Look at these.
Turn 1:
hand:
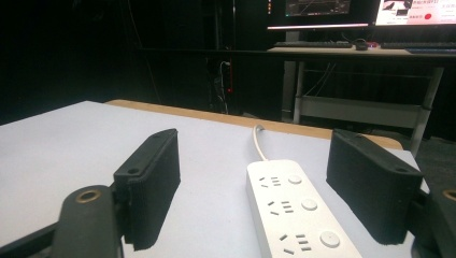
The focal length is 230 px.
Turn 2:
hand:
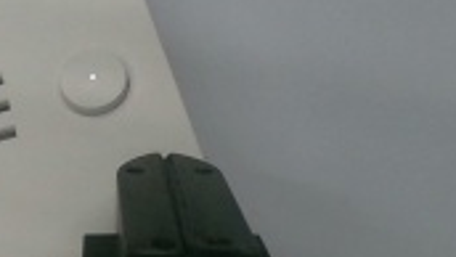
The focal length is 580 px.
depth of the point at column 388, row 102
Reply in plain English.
In this image, the depth of the point at column 388, row 102 is roughly 0.5 feet.
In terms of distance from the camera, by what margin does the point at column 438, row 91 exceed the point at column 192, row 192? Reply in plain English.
From the viewpoint, the point at column 438, row 91 is farther than the point at column 192, row 192 by approximately 0.3 feet.
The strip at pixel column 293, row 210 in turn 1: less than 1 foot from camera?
Yes
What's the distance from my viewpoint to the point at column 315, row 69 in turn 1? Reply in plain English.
The distance between the lens and the point at column 315, row 69 in turn 1 is 6.8 feet.
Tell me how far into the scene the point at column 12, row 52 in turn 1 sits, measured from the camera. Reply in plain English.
Seen from the camera, the point at column 12, row 52 in turn 1 lies at a depth of 3.4 feet.
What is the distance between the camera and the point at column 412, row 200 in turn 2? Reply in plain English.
The point at column 412, row 200 in turn 2 appears at a camera distance of 0.5 feet.
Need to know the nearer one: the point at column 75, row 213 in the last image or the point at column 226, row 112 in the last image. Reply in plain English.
For the point at column 75, row 213 in the last image versus the point at column 226, row 112 in the last image, closer to the camera is the point at column 75, row 213 in the last image.
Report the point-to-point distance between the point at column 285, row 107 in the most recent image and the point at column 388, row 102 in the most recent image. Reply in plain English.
Measured point to point, the point at column 285, row 107 in the most recent image and the point at column 388, row 102 in the most recent image are 0.1 feet apart.
